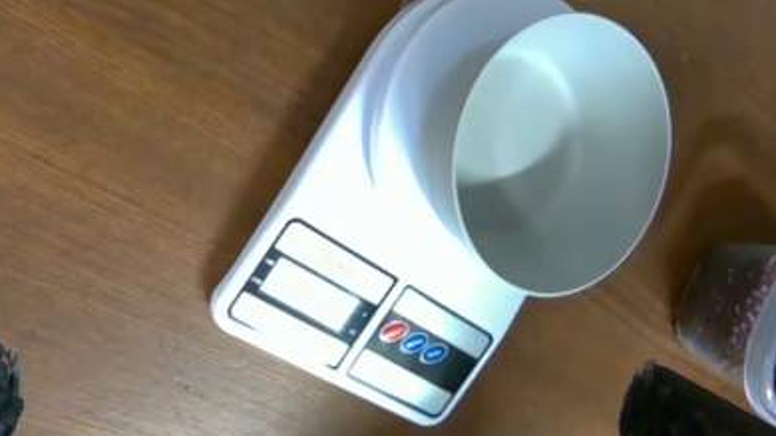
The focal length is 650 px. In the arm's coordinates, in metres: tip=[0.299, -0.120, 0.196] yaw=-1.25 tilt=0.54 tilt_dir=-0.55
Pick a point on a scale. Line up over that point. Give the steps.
Scale: pixel (359, 293)
Where the gripper would land: (130, 191)
Gap right in the picture ≈ 0.103 m
Gap up in the picture ≈ -0.054 m
Picture right, in the arm's axes = (cos(yaw), sin(yaw)) = (cos(-1.25), sin(-1.25)) = (0.315, -0.949)
Picture up, in the arm's axes = (-sin(yaw), cos(yaw)) = (0.949, 0.315)
Move = gap right * picture right + gap up * picture up = 0.103 * (0.315, -0.949) + (-0.054) * (0.949, 0.315) = (-0.019, -0.115) m
Goal = tip + move = (0.299, -0.120) + (-0.019, -0.115) = (0.280, -0.235) m
Length of the move = sqrt((-0.019)^2 + (-0.115)^2) = 0.117 m
Lined up before the move (within 0.02 m)? 0.117 >= 0.02, so no
